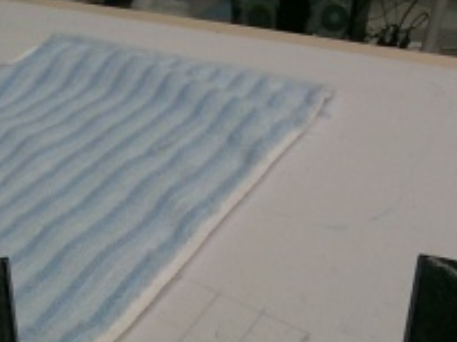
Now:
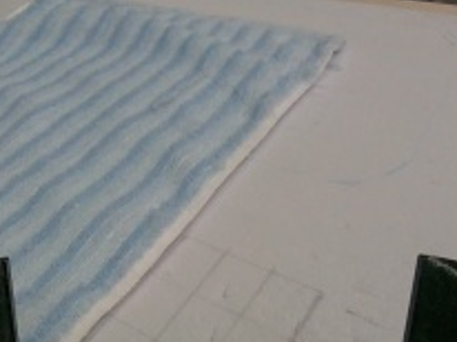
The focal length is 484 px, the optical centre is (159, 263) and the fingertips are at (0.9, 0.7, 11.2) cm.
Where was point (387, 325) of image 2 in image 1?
out of view
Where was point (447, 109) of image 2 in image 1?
[430, 158]
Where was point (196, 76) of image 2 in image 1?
[194, 121]
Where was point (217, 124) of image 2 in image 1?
[213, 168]
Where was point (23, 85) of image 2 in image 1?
[29, 126]
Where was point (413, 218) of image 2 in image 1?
[396, 262]
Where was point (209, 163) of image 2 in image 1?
[205, 206]
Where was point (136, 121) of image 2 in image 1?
[136, 163]
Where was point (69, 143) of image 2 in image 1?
[73, 183]
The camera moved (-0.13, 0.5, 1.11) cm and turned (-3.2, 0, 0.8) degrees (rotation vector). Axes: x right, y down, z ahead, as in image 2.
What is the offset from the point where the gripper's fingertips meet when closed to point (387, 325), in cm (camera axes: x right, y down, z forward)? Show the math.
Same point in image 1: out of view, so can't triangulate
Depth by eye ≈ 16.1 cm
Right of the camera = (x − centre x) × depth / focal length = (387 − 159) × 16.1 / 484 = 7.6 cm
Down from the camera = (y − centre y) × depth / focal length = (325 − 263) × 16.1 / 484 = 2.1 cm
From the fingertips = (right, down, depth) − fingertips = (7.6, 2.1, 16.1) − (0.9, 0.7, 11.2) = (6.7, 1.4, 4.9) cm
Between the fingers? no
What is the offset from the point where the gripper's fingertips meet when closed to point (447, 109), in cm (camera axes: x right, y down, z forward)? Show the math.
Same point in image 1: (430, 158)
Lens distortion: small
With the camera's turn undone = (430, 158) rotated by (3.2, 0, -0.8) degrees = (432, 125)
Shift in y = 125 − 109 = 16 px
Pixels from centre = 125 − 263 = -138 px
Depth = (focal length × move down − pixels from centre × move ahead) / shift = (484 × 0.5 − (-138) × 1.11) / 16 = (242 − (-153.18)) / 16 = 395.18 / 16 = 24.7 cm
Right of the camera = (x − centre x) × depth / focal length = (447 − 159) × 24.7 / 484 = 14.7 cm
Down from the camera = (y − centre y) × depth / focal length = (109 − 263) × 24.7 / 484 = -7.9 cm
From the fingertips = (right, down, depth) − fingertips = (14.7, -7.9, 24.7) − (0.9, 0.7, 11.2) = (13.8, -8.6, 13.5) cm
Between the fingers? no
